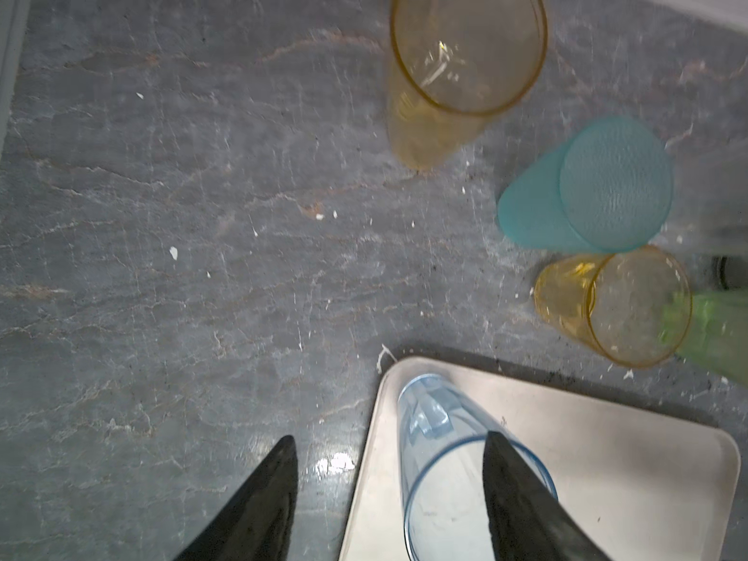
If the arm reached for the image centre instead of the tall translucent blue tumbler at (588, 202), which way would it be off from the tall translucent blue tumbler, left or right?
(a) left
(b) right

(a) left

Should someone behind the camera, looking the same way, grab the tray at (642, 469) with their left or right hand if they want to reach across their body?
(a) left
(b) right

(a) left

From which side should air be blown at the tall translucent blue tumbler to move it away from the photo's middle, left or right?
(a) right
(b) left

(b) left

